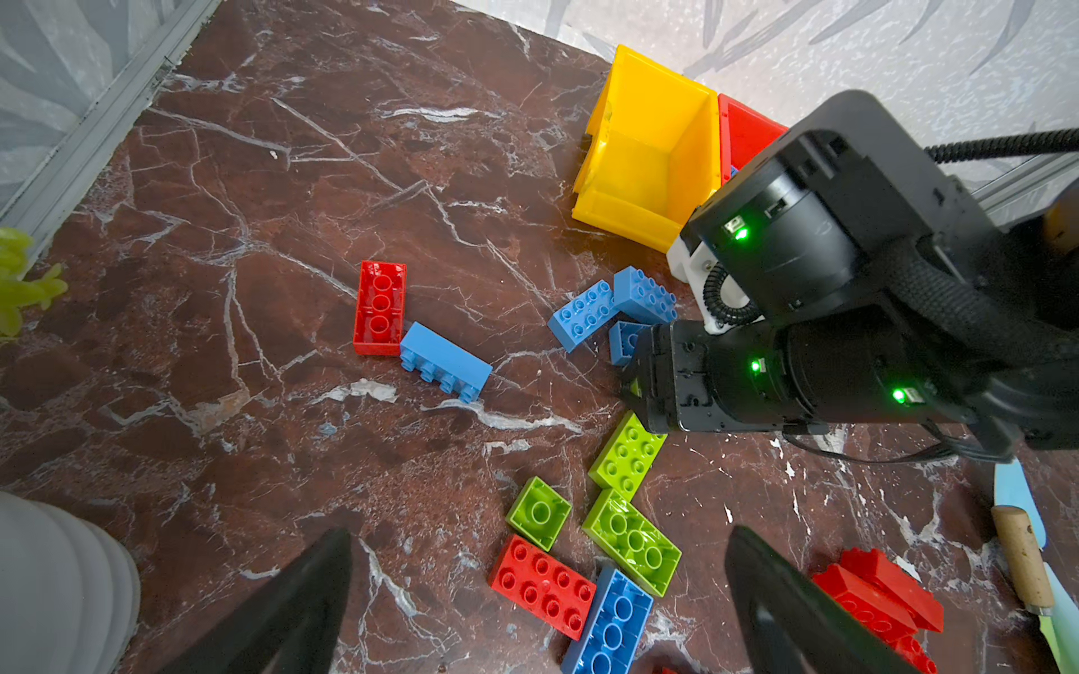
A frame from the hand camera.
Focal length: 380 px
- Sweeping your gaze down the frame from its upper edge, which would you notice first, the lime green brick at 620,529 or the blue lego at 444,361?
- The blue lego
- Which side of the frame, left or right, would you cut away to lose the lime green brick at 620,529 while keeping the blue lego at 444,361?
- Right
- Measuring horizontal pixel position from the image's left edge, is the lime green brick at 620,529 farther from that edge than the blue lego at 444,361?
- Yes
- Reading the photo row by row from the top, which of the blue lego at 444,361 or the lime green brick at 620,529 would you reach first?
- The blue lego
